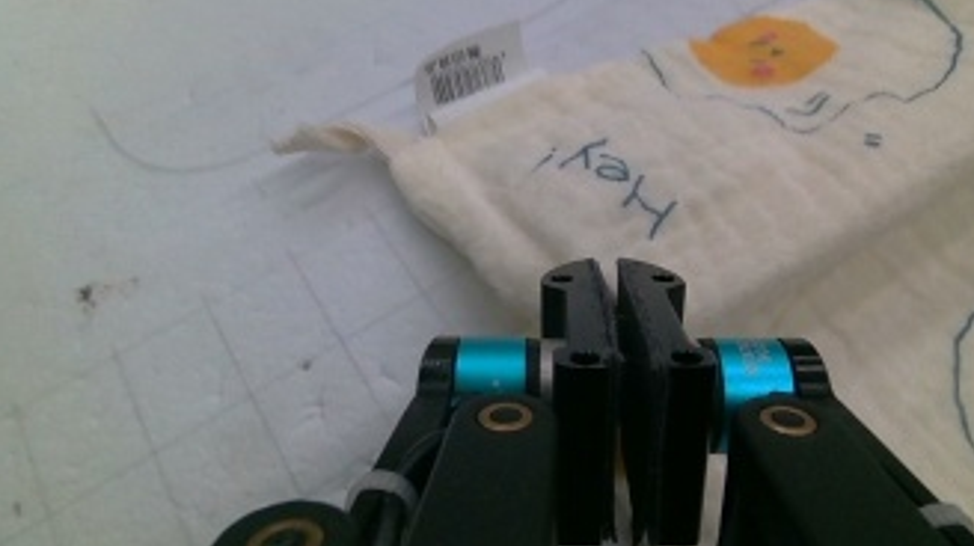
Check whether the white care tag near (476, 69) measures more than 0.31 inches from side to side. yes
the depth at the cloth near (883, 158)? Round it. I'd say 5 inches.
